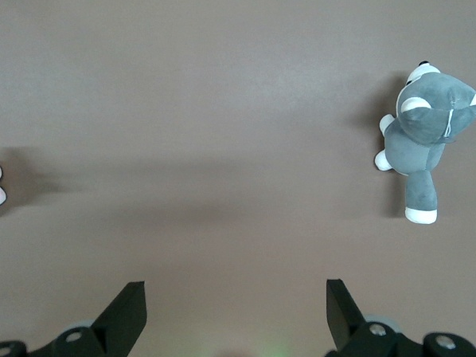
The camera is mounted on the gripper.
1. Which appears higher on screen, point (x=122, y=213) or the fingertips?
In the picture, point (x=122, y=213) appears higher than the fingertips.
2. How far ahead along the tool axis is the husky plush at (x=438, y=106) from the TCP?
0.310 m forward.
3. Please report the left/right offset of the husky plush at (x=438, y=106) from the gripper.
My estimate is 0.287 m to the right.
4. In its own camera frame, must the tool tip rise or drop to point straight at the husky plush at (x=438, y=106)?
It's up.
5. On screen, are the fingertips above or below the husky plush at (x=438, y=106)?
In the shot, the fingertips are below the husky plush at (x=438, y=106).
